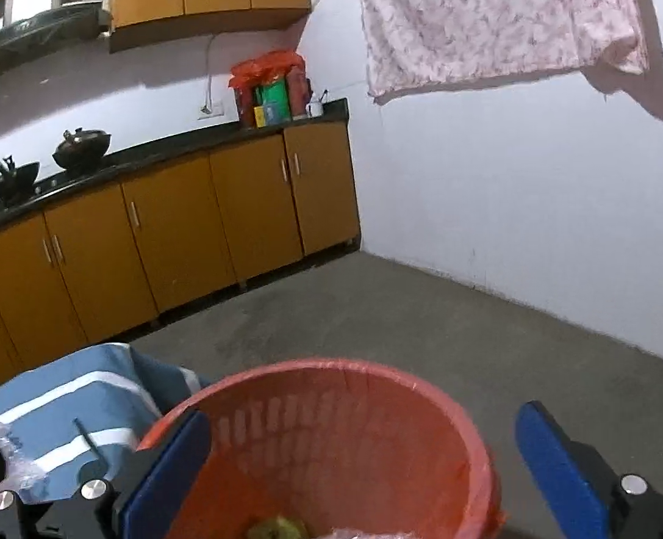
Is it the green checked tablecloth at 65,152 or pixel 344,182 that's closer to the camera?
not in view

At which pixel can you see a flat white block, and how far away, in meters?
not in this picture

